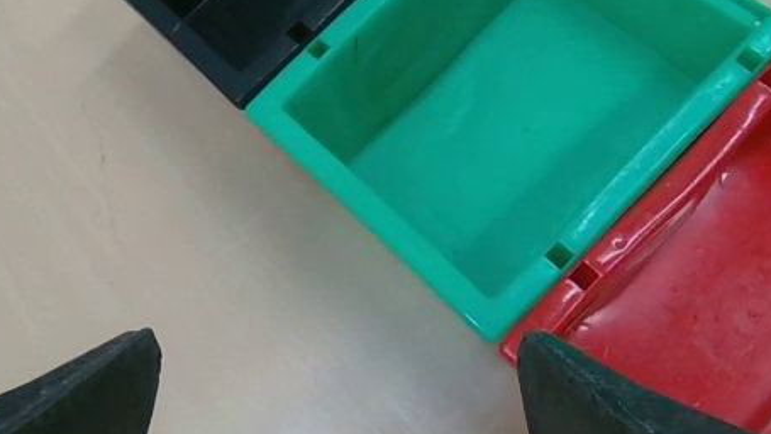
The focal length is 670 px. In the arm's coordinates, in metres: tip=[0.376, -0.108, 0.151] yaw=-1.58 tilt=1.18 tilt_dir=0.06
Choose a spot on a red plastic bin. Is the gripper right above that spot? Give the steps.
Red plastic bin: pixel (739, 294)
Where the gripper would land: (408, 399)
Offset right in the picture: about 0.136 m
Offset up in the picture: about 0.037 m
Picture right, in the arm's axes = (cos(yaw), sin(yaw)) = (cos(-1.58), sin(-1.58)) = (-0.009, -1.000)
Picture up, in the arm's axes = (-sin(yaw), cos(yaw)) = (1.000, -0.009)
Move = offset right * picture right + offset up * picture up = 0.136 * (-0.009, -1.000) + 0.037 * (1.000, -0.009) = (0.036, -0.136) m
Target = tip + move = (0.376, -0.108) + (0.036, -0.136) = (0.412, -0.244) m
Distance to move = sqrt(0.036^2 + (-0.136)^2) = 0.141 m
Lined up (within 0.02 m)? 0.141 >= 0.02, so no
